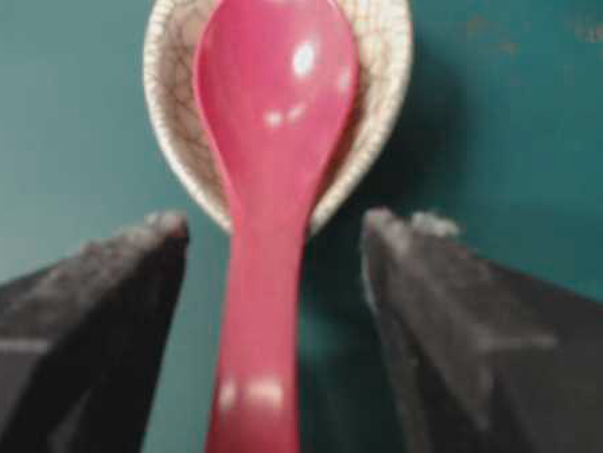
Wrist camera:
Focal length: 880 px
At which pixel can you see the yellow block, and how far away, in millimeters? not in view
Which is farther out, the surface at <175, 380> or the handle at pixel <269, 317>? surface at <175, 380>
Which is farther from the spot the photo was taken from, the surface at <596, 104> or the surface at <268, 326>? surface at <596, 104>
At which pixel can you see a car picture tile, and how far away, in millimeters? not in the image
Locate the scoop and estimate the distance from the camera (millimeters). <275, 88>, 200mm
